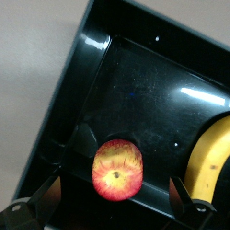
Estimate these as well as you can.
Which is the more distant of the glossy box floor at x=154, y=96 and the apple at x=117, y=169? Use a full sentence.
Between the glossy box floor at x=154, y=96 and the apple at x=117, y=169, the more distant from the lens is the glossy box floor.
Say the depth of the spot at x=44, y=111. Tell me briefly.
The camera is separated from the spot at x=44, y=111 by 29.2cm.
i need the depth for the spot at x=198, y=147
Use a full sentence.
Relative to the camera, the spot at x=198, y=147 sits at a depth of 25.2cm.
For this image, determine the depth of the spot at x=31, y=113. Use a full sentence.
Along the camera's viewing axis, the spot at x=31, y=113 is 29.4cm out.
Less than 14cm between the lens and the banana at x=211, y=158?
no
Please compute the straight-line distance between the spot at x=44, y=111 and the banana at x=211, y=158. Use a full sentence.
Going straight from the spot at x=44, y=111 to the banana at x=211, y=158 covers 24.7cm.
